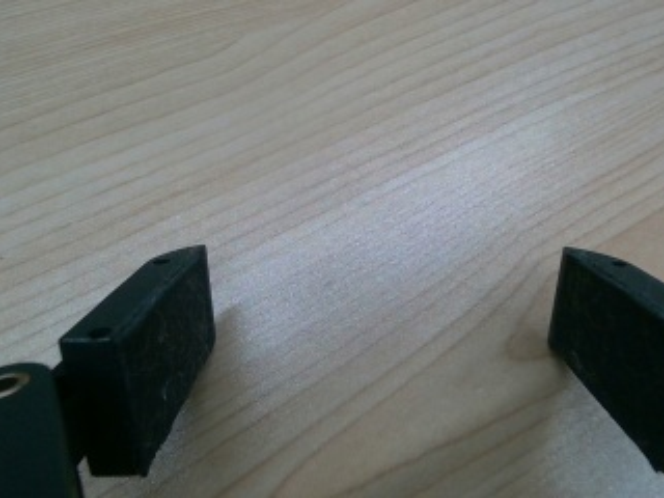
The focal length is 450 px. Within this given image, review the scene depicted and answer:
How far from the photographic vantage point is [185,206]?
122mm

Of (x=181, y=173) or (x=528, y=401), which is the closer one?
(x=528, y=401)

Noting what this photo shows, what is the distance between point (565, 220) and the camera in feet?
0.395

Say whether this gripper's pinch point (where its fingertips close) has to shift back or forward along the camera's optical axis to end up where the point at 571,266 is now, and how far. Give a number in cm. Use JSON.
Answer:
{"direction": "back", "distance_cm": 2.9}

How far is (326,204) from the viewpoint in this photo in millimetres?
123

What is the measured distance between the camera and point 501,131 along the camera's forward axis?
0.135 meters

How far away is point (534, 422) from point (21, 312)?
120mm

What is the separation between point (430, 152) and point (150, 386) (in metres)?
0.098

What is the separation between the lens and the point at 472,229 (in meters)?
0.119

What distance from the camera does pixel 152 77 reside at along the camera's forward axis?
0.146 meters

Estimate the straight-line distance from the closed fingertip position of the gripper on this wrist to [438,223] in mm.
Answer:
23

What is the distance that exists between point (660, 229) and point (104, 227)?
0.487 feet

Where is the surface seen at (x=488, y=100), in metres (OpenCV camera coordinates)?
(0.050, -0.047, 0.141)

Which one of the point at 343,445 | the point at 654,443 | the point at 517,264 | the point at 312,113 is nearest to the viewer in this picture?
the point at 654,443

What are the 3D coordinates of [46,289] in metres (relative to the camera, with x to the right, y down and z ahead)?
(-0.070, 0.010, 0.111)

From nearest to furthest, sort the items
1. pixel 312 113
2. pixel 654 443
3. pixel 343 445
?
pixel 654 443, pixel 343 445, pixel 312 113

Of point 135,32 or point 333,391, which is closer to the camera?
point 333,391

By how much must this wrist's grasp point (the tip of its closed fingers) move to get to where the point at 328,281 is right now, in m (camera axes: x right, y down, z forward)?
(-0.012, 0.000, -0.001)

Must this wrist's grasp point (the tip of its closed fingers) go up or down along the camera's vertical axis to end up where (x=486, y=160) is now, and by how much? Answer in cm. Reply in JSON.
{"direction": "up", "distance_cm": 3.3}

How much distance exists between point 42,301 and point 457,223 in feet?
0.347

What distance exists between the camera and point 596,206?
123 mm

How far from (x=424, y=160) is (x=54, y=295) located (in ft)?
0.338

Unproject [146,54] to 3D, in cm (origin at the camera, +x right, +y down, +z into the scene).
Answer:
(-6.2, -6.5, 15.1)

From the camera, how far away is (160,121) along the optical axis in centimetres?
13.7

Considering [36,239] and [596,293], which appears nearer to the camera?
[596,293]

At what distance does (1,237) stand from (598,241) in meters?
0.156

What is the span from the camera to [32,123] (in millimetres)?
136
